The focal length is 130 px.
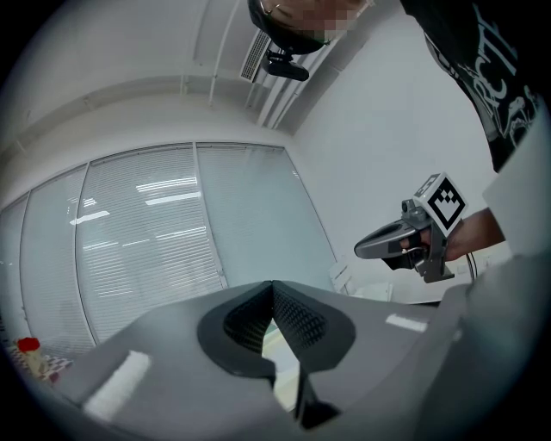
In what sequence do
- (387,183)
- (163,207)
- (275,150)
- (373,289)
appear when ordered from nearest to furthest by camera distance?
(163,207)
(387,183)
(373,289)
(275,150)

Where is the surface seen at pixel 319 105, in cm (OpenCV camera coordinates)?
(57.8, -147.3, 130.2)

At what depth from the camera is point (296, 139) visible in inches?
67.00

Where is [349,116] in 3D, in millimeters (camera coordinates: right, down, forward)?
(802, -1104, 1056)

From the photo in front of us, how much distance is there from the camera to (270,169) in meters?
1.340

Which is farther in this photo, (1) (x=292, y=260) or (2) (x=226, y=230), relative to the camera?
(1) (x=292, y=260)

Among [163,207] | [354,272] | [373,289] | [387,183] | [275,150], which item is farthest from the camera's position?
[275,150]

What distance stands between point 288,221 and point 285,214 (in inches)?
3.15

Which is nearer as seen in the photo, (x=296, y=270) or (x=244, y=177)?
(x=296, y=270)

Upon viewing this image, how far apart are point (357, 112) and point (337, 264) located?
1.602m

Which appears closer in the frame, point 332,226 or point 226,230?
point 226,230

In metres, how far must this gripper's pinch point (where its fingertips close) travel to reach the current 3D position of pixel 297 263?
1.037

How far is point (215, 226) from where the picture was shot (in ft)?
2.926

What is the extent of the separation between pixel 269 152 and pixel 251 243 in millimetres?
1101

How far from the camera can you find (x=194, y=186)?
2.968 ft

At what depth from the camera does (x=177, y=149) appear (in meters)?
0.935

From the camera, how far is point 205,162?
3.377 ft

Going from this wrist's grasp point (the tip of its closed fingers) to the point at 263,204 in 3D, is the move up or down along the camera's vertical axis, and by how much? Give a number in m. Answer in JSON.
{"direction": "up", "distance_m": 0.189}

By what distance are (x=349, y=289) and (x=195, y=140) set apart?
7.113 feet

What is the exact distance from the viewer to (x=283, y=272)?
99.4cm

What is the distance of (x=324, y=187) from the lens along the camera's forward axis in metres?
1.430

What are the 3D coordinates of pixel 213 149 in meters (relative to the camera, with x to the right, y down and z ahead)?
(-0.596, -0.692, 1.116)

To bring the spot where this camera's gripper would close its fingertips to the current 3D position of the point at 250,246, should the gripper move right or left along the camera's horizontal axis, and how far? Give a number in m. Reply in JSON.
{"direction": "left", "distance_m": 0.194}

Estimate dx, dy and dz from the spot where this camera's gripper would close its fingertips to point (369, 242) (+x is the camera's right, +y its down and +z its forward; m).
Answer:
(0.146, -0.017, 0.072)

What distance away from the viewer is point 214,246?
0.829 m

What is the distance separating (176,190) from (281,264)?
100.4 centimetres

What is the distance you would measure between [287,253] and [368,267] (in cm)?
84.7
